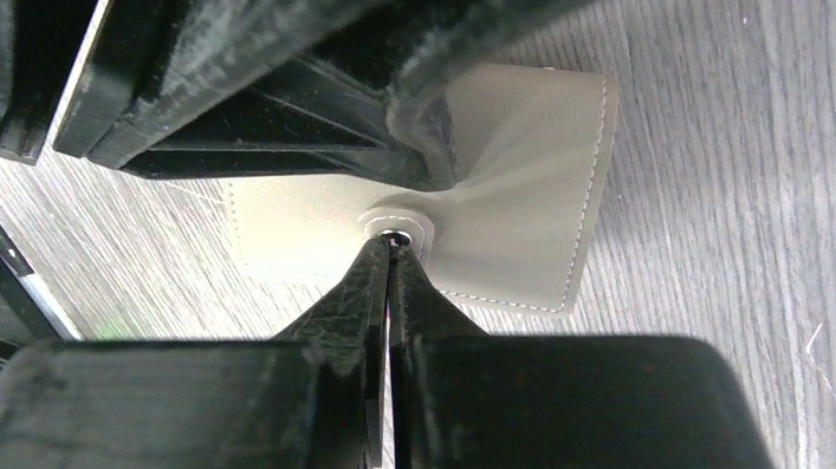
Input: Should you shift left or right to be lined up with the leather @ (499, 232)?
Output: right
